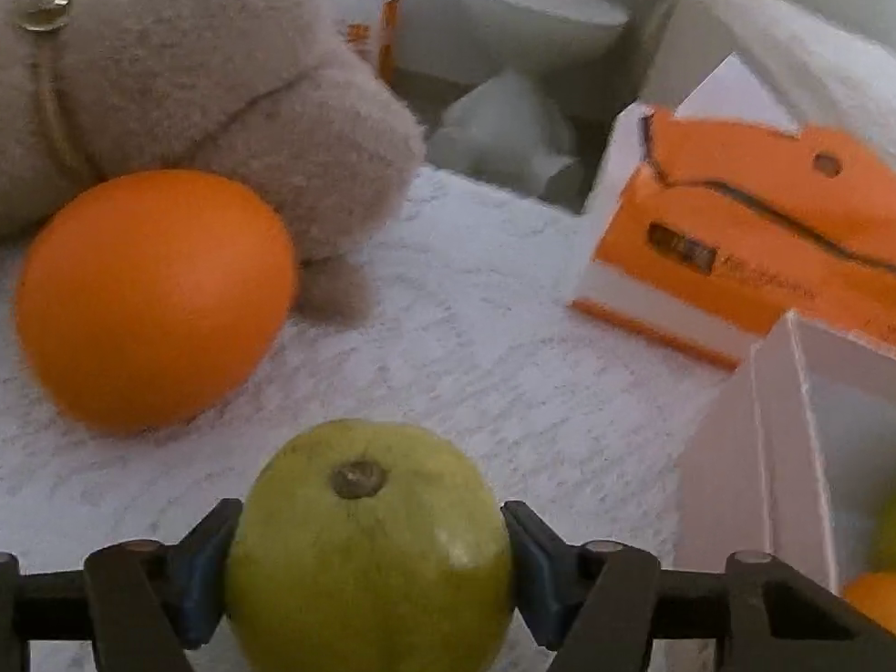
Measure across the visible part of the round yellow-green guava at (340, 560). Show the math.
True size ≈ 4.7 cm
Opposite edges: (227, 560), (511, 560)
Apparent size = 511 - 227 = 284 px
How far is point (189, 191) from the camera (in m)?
0.172
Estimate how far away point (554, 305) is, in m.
0.259
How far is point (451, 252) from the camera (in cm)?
27.1
